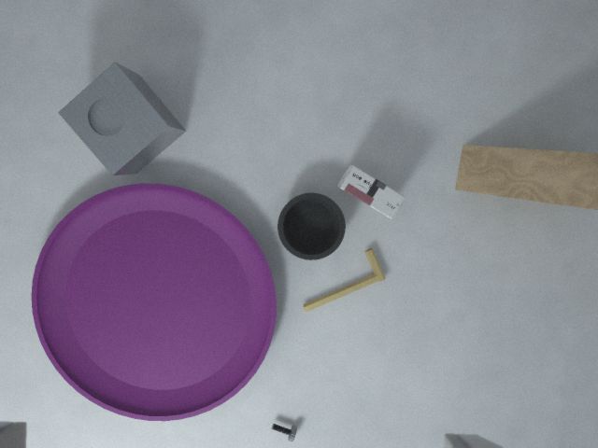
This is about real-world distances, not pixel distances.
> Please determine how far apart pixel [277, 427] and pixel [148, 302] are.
17.2 cm
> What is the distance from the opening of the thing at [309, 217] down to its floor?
1.9 cm
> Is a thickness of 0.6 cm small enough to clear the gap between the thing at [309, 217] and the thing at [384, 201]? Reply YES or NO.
YES
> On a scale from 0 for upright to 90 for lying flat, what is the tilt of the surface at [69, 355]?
65°
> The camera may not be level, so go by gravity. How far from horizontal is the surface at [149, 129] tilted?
0°
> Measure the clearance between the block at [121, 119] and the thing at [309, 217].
11.1 cm
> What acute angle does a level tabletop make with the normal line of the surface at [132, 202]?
67°
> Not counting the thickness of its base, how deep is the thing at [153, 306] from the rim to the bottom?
1.2 cm
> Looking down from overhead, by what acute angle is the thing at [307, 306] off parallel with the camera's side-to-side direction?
24°
